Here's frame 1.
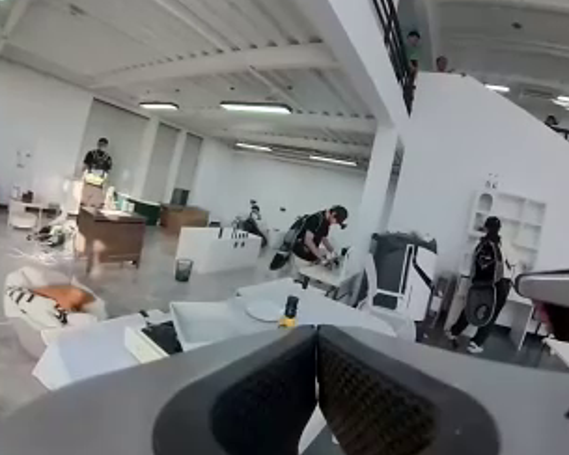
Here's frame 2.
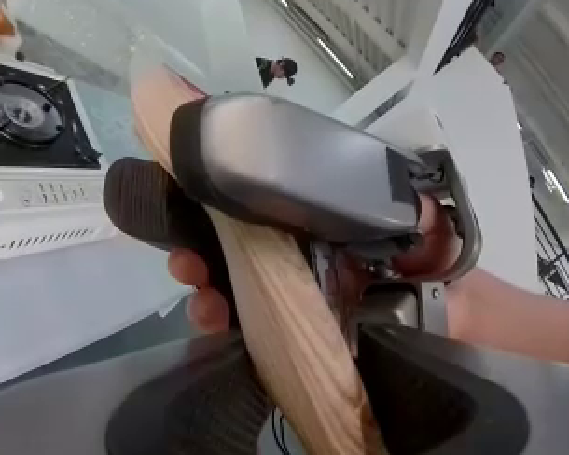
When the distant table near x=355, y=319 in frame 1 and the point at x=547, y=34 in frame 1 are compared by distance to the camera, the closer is the distant table near x=355, y=319 in frame 1.
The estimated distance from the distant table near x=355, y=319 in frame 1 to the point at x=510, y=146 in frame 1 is three hundred seventy-four centimetres.
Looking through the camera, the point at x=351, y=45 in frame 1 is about one hundred sixty-nine centimetres away.
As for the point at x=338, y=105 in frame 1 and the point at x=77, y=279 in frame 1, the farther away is the point at x=338, y=105 in frame 1.
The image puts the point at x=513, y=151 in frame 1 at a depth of three hundred eleven centimetres.
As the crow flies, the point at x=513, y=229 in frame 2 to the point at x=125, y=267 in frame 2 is four hundred fifty centimetres.
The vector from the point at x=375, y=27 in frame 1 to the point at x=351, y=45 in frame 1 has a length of fifty-seven centimetres.
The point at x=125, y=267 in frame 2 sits forty-eight centimetres from the camera.
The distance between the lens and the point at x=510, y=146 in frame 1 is three hundred fourteen centimetres.
